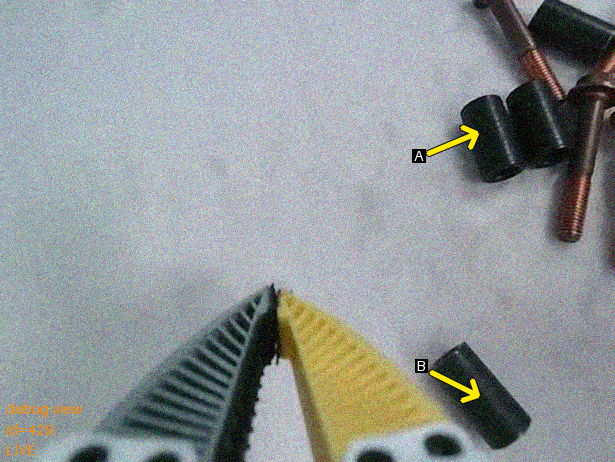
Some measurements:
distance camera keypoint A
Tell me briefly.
Maybe 18.7 centimeters.
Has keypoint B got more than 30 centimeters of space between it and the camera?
no
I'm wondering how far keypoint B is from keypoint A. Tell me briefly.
About 10.6 centimeters apart.
